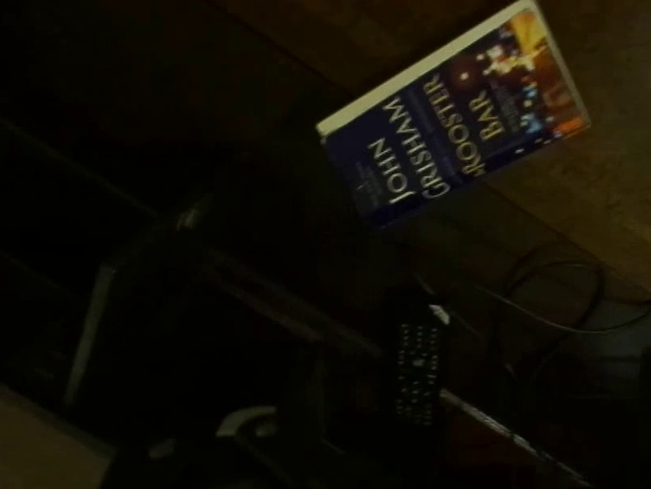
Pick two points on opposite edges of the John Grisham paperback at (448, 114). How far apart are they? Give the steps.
True span ≈ 18.8 cm
Edge pixels: (338, 168), (561, 60)
Apparent span = √((561 - 338)² + (168 - 60)²) = 248 px
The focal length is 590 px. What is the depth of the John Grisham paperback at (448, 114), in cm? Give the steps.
Distance from the camera = focal length × true span / apparent span = 590 × 18.8 / 248 = 44.7 cm
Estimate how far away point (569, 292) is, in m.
0.548
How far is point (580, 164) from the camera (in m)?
0.485
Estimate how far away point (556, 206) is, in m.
0.507
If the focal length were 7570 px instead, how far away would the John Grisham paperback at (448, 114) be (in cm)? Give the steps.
Distance from the camera = focal length × true span / apparent span = 7570 × 18.8 / 248 = 573.9 cm
